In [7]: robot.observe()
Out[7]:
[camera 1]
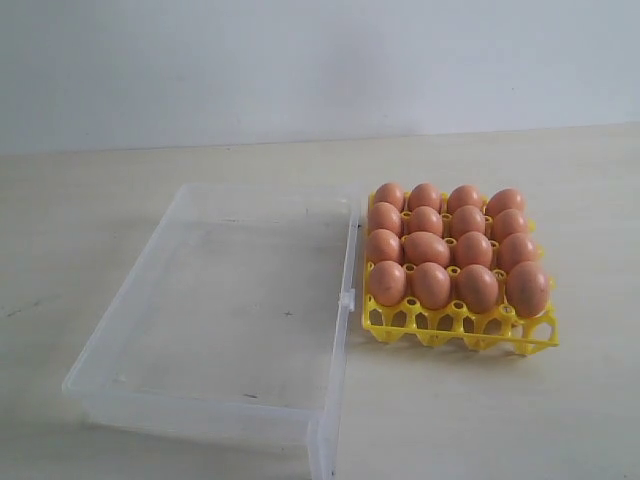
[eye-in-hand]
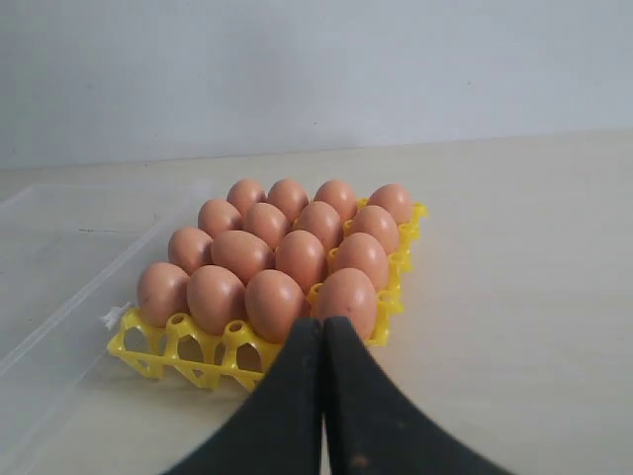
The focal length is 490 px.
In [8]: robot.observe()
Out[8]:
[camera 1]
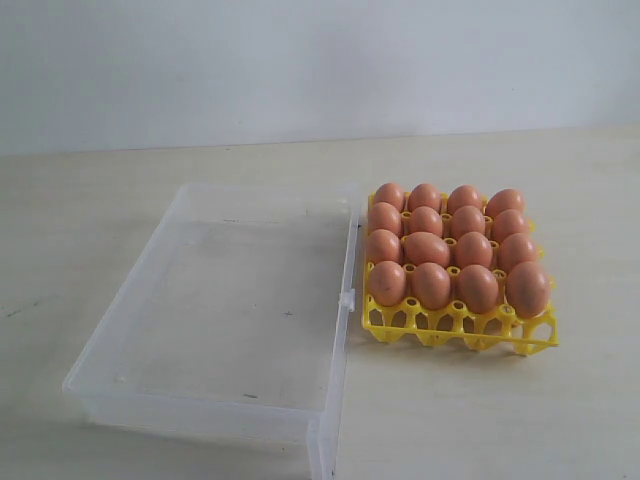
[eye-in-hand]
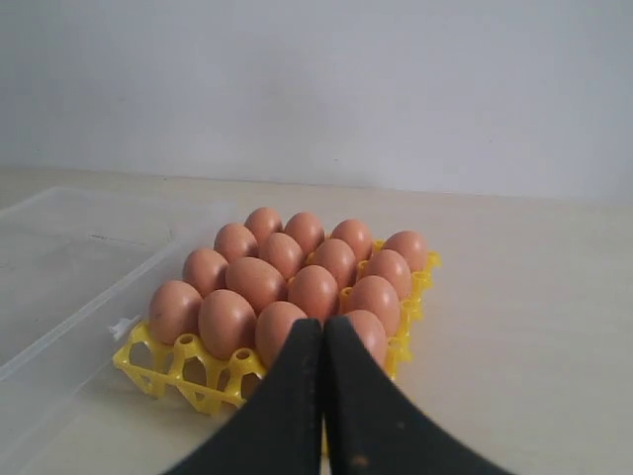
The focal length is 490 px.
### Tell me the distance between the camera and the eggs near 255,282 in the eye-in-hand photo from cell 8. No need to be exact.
0.39m, roughly.

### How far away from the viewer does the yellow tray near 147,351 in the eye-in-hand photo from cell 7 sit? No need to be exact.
Somewhere near 0.37m.

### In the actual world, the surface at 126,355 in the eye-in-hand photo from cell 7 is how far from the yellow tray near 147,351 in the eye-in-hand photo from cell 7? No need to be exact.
I get 0.02m.

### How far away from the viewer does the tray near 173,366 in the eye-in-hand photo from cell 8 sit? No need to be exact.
It's 0.35m away.

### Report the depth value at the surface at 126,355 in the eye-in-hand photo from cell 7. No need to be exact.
It's 0.36m away.

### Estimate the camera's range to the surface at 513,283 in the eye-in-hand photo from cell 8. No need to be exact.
0.49m from the camera.

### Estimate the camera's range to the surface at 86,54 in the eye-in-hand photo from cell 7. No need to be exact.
The camera is 0.70m from the surface at 86,54 in the eye-in-hand photo from cell 7.

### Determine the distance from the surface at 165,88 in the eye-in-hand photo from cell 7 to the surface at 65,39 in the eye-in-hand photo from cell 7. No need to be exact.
Best guess: 0.15m.

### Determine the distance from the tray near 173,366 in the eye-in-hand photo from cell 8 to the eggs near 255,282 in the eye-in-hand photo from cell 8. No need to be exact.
I get 0.09m.

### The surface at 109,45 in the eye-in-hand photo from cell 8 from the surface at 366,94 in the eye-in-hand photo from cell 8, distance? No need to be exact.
Roughly 0.38m in a straight line.

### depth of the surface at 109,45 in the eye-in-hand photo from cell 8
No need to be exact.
It's 0.71m away.

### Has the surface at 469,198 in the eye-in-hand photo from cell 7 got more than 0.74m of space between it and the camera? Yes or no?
no

